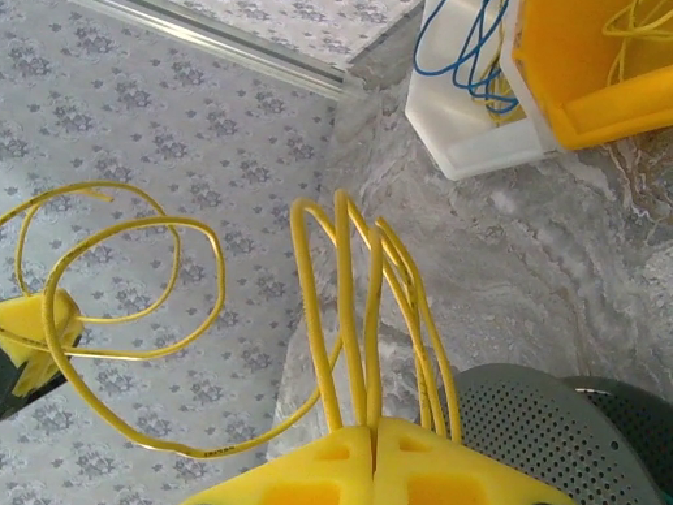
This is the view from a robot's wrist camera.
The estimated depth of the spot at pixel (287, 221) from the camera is 83.9 centimeters.
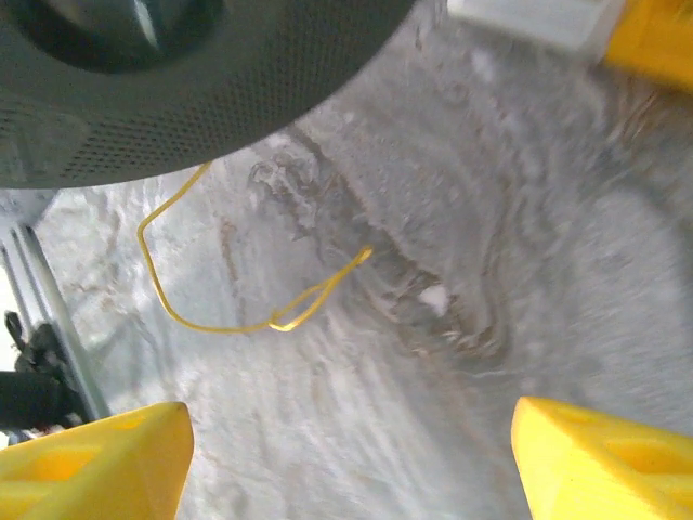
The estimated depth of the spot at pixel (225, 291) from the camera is 38.2 centimeters.
